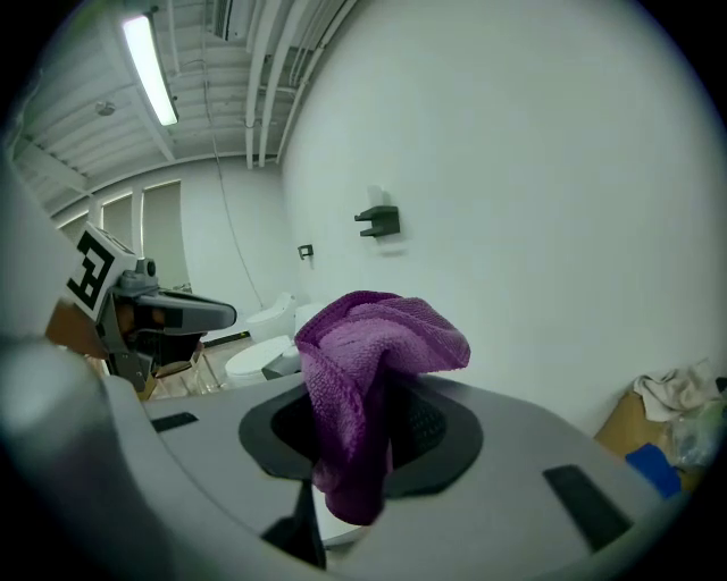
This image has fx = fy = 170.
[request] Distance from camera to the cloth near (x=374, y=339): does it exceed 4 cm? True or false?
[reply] true
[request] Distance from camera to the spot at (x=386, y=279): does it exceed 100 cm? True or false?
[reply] false
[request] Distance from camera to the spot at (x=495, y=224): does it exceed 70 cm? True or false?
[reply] false
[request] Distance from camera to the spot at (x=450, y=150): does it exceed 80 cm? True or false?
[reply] false
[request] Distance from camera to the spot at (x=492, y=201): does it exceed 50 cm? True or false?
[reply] false
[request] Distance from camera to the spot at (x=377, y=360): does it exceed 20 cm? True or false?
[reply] false
